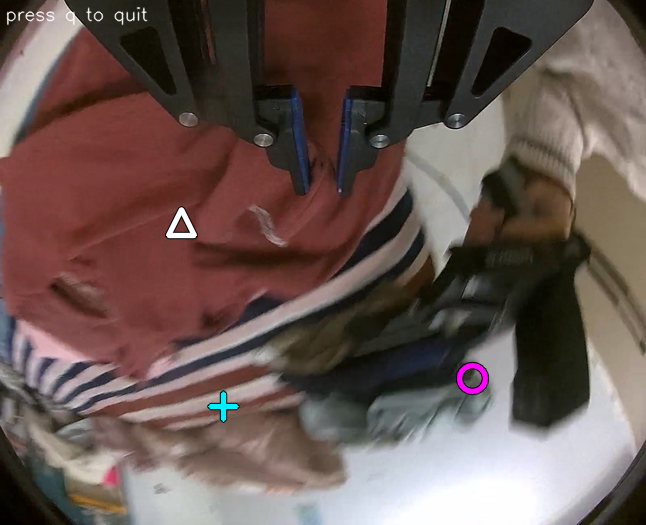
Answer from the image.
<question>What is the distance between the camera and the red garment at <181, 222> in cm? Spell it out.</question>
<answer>seventeen centimetres</answer>
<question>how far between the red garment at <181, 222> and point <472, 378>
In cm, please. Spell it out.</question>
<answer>thirty-two centimetres</answer>
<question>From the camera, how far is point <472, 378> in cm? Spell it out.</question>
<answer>twenty-one centimetres</answer>
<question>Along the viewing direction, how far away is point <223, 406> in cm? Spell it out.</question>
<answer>fifty-two centimetres</answer>
